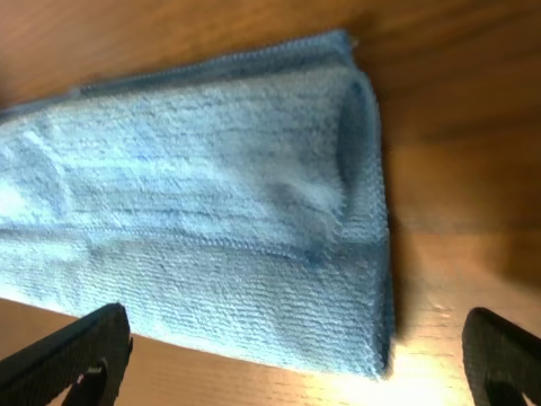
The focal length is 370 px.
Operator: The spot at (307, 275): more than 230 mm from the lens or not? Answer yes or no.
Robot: No.
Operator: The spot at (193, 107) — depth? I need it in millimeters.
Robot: I'd estimate 125 mm.
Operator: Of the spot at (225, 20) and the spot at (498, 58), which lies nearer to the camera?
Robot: The spot at (498, 58).
